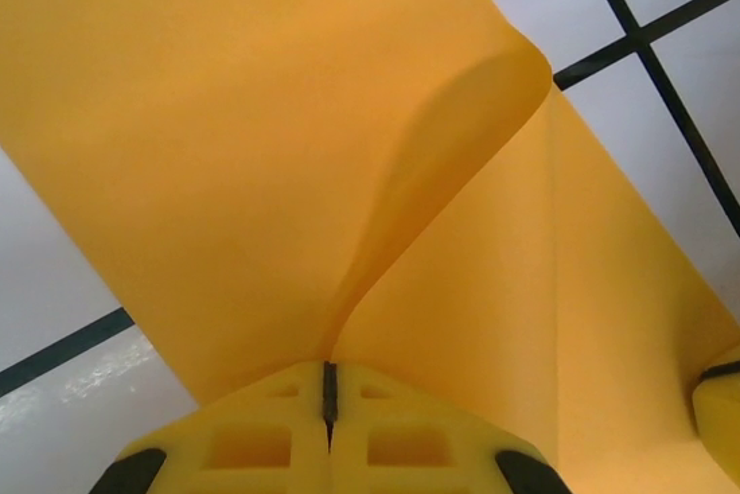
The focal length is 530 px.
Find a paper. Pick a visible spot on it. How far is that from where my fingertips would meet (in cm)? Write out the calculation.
Where the fingertips would meet: at (331, 390), depth: about 9.4 cm
Paper: at (279, 116), depth: about 10.4 cm
Ahead = object depth - fingertip depth = 10.4 - 9.4 = 1.0 cm
Right of the fingertips: about -1.0 cm
Down from the fingertips: about -5.0 cm
Distance = sqrt(ahead^2 + right^2 + down^2) = sqrt(1.0^2 + (-1.0)^2 + (-5.0)^2) = 5.2 cm
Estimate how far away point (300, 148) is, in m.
0.103
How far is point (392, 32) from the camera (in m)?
0.108
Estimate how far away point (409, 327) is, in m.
0.100
